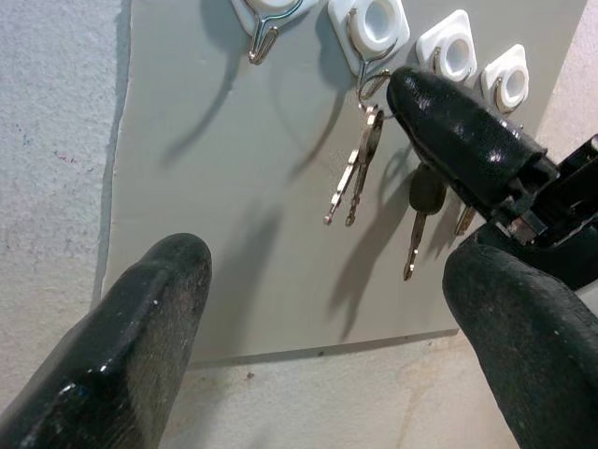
What's the distance from my viewpoint to the spot at pixel (515, 320)? Round it.
=> Relative to the camera, the spot at pixel (515, 320) sits at a depth of 7 centimetres.
need distance the spot at pixel (193, 298) to the spot at pixel (81, 285)
Round it.
=> The 3D distance between the spot at pixel (193, 298) and the spot at pixel (81, 285) comes to 11 centimetres.
How far is the spot at pixel (81, 285) from me, looking through this camera? Round it.
=> The depth of the spot at pixel (81, 285) is 17 centimetres.
How far does the camera sit from the spot at pixel (249, 43)? Round it.
=> From the lens, the spot at pixel (249, 43) is about 16 centimetres away.
Which sits further from the lens, the spot at pixel (504, 243) or the spot at pixel (18, 257)?
=> Of the spot at pixel (18, 257) and the spot at pixel (504, 243), the one with the larger depth is the spot at pixel (18, 257).
Tell me the distance between the spot at pixel (515, 320) and the spot at pixel (249, 43). Round it.
=> The real-world distance between the spot at pixel (515, 320) and the spot at pixel (249, 43) is approximately 15 centimetres.
At what distance from the camera does the spot at pixel (260, 113) appear? Round it.
=> The spot at pixel (260, 113) lies at roughly 18 centimetres from the camera.
